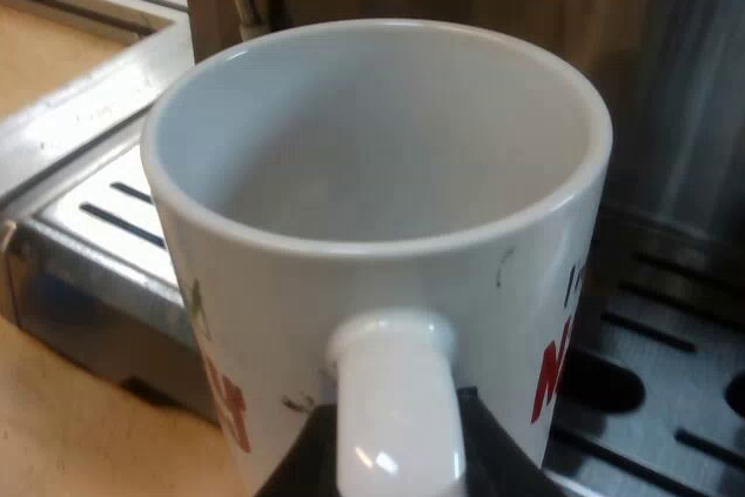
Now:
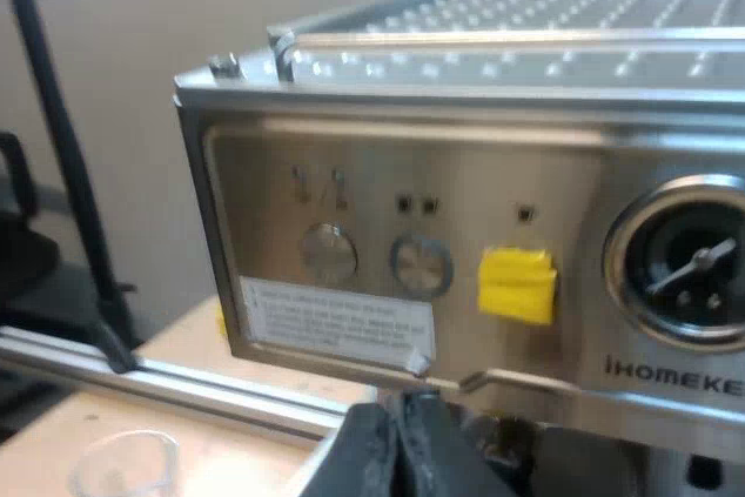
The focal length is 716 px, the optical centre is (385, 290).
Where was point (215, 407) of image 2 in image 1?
[107, 15]
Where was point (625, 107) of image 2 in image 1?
out of view
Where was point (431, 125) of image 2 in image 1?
out of view
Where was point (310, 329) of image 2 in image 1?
out of view
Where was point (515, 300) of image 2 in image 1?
out of view
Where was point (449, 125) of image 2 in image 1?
out of view
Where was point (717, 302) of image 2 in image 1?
out of view
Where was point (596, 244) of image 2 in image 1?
out of view
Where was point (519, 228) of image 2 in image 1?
out of view
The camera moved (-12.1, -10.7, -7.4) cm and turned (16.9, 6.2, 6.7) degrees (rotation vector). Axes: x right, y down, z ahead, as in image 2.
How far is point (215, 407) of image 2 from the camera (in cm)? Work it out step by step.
Match in image 1: (107, 15)
Lens distortion: small
With the camera's turn undone = (107, 15) rotated by (-16.9, -6.2, -6.7) degrees = (15, 268)
Disparity in x = 15 - 215 = -200 px
Pixels from centre = 15 - 385 = -370 px
Depth = (focal length * move right - pixels from centre * move ahead) / disparity = (716 * (-12.1) - (-370) * (-7.4)) / (-200) = (-8663.6 - 2738) / (-200) = -11401.6 / (-200) = 57.0 cm
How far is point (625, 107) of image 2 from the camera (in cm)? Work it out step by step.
Match in image 1: out of view, so can't triangulate
Depth by eye: about 17.0 cm
